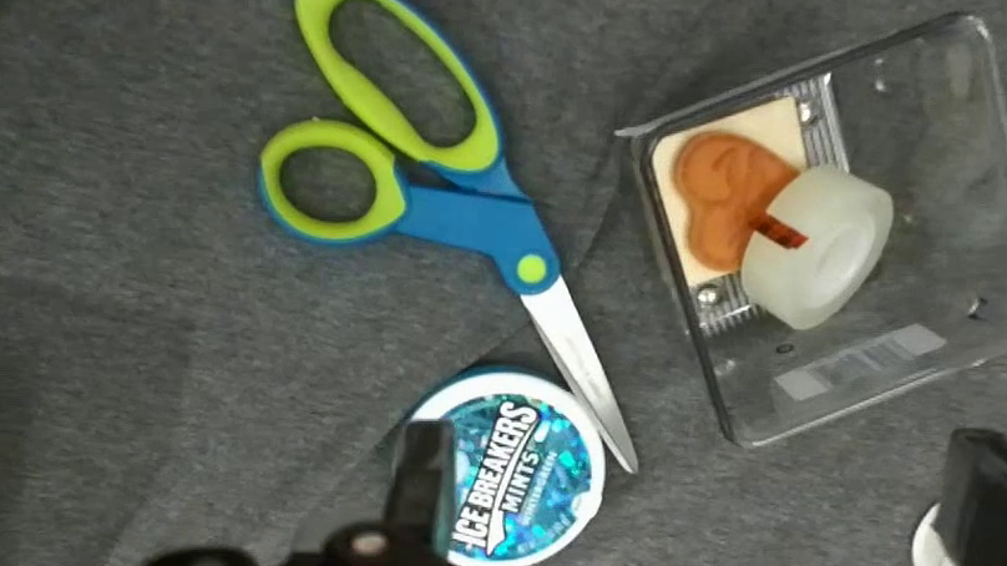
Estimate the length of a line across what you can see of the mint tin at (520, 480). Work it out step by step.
Real size ≈ 7.6 cm
Edges: (493, 367), (540, 560)
Size in pixels = sqrt((540 - 493)^2 + (560 - 367)^2) = 199 px
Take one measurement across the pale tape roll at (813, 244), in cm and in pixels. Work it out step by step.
Real size ≈ 5.4 cm
Edges: (778, 318), (855, 176)
Size in pixels = sqrt((855 - 778)^2 + (318 - 176)^2) = 162 px
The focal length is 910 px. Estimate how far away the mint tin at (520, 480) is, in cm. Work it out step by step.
Depth = focal length * real size / size in pixels = 910 * 7.6 / 199 = 34.8 cm
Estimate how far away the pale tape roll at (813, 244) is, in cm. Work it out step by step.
Depth = focal length * real size / size in pixels = 910 * 5.4 / 162 = 30.3 cm
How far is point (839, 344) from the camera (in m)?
0.353
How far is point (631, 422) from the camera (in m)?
0.360
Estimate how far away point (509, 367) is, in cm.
34.1
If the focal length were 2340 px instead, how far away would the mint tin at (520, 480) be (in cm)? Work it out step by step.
Depth = focal length * real size / size in pixels = 2340 * 7.6 / 199 = 89.4 cm
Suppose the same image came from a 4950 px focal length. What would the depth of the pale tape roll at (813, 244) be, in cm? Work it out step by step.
Depth = focal length * real size / size in pixels = 4950 * 5.4 / 162 = 165.0 cm
